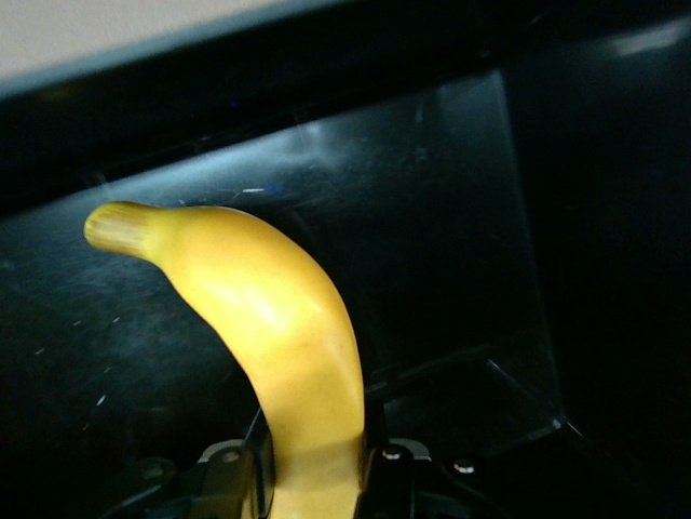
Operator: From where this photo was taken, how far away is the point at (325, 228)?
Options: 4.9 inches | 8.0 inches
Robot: 8.0 inches
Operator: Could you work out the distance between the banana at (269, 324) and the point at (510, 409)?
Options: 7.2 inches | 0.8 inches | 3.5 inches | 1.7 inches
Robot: 7.2 inches
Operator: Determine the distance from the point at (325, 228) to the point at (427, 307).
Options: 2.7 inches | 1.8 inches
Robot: 2.7 inches
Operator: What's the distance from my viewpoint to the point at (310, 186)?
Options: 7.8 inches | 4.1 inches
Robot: 7.8 inches
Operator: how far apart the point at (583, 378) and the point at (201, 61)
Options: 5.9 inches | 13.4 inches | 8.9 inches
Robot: 8.9 inches
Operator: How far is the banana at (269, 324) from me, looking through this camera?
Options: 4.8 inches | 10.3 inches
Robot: 4.8 inches
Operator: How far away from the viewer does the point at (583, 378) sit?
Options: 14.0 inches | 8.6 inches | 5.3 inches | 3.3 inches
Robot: 8.6 inches
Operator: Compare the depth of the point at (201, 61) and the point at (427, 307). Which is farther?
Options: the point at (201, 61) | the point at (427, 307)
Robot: the point at (427, 307)
